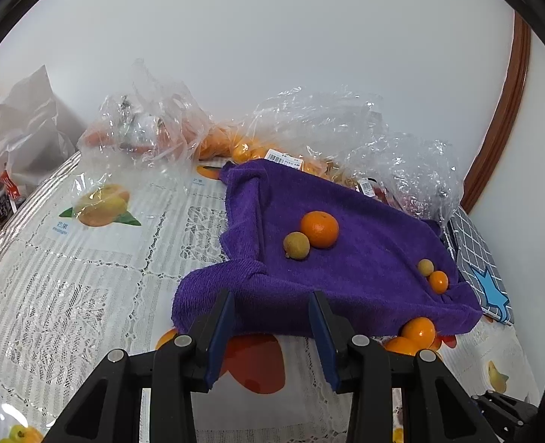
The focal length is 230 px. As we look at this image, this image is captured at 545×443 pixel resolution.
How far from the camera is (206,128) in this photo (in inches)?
12.20

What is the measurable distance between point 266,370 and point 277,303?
4.6cm

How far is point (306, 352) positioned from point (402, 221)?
0.979ft

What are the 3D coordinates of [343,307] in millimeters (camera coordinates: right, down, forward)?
(50, 60, 149)

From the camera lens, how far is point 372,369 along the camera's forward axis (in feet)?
0.190

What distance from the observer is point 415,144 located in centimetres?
34.7

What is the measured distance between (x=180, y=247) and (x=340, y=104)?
1.098 ft

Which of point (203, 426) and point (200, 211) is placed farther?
point (200, 211)

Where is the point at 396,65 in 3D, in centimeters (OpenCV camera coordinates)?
(26.9, -34.6, 36.7)

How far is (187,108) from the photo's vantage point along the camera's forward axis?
10.54 inches

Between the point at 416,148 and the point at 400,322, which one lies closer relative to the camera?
the point at 400,322

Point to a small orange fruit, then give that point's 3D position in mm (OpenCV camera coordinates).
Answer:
[438,281], at (218, 75, 239)

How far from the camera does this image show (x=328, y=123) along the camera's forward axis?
0.394 meters

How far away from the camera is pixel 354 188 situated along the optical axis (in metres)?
0.370

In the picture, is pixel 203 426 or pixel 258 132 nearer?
pixel 203 426

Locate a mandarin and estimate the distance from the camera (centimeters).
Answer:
(319, 229), 22.9 centimeters

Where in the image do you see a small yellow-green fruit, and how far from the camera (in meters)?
[296, 245], 0.206 meters

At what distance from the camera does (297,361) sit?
0.450 feet

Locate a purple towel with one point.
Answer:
(350, 240)

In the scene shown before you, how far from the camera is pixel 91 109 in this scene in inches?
12.95

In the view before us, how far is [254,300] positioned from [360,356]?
0.079 meters
